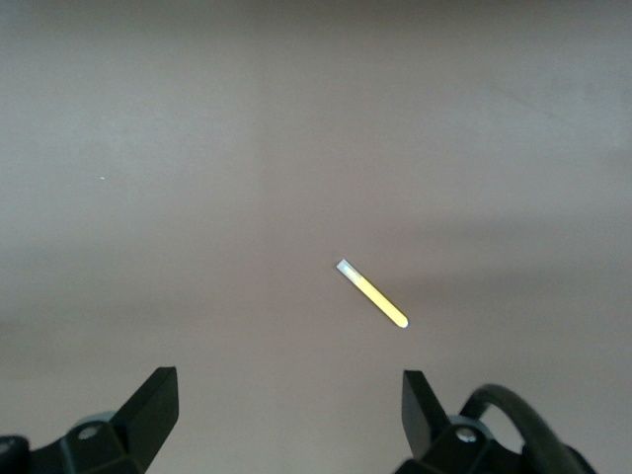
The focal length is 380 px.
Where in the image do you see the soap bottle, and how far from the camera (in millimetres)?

soap bottle not visible

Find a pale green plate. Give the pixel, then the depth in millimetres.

not in the image

